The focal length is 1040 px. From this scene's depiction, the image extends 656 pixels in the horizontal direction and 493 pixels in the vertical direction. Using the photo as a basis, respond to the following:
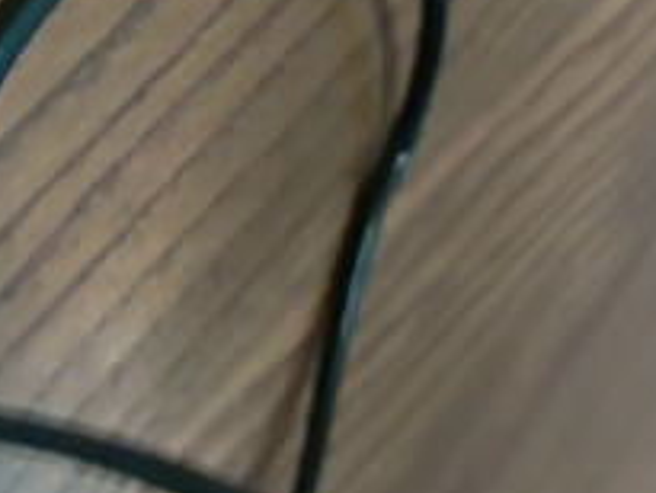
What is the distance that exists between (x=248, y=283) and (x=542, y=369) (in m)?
0.113

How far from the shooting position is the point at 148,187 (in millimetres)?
163

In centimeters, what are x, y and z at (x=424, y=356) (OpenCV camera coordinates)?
(1.9, 2.4, 23.2)

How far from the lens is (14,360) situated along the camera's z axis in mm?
147

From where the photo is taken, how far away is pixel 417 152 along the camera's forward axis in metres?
0.219

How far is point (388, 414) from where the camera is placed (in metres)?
0.225

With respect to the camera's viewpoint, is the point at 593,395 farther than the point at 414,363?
Yes

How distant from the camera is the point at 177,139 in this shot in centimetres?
16.7

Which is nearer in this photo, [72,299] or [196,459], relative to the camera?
[72,299]

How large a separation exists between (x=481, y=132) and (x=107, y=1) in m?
0.105

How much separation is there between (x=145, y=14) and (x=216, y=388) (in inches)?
2.56

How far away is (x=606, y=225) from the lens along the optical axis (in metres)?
0.286

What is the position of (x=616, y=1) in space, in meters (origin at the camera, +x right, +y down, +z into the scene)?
(0.065, -0.057, 0.271)

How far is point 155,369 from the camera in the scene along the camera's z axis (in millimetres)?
170

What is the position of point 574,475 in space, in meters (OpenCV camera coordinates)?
(0.064, 0.062, 0.299)

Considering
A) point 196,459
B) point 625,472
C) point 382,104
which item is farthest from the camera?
point 625,472

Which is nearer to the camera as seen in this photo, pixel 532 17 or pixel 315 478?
pixel 315 478

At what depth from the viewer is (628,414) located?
12.50 inches

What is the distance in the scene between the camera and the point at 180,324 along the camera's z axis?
0.568 ft

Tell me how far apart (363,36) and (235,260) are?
4.9 cm

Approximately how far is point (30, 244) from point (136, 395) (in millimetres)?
34

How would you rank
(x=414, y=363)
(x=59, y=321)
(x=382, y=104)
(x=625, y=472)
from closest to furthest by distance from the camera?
(x=59, y=321)
(x=382, y=104)
(x=414, y=363)
(x=625, y=472)

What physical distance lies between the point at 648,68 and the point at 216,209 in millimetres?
154
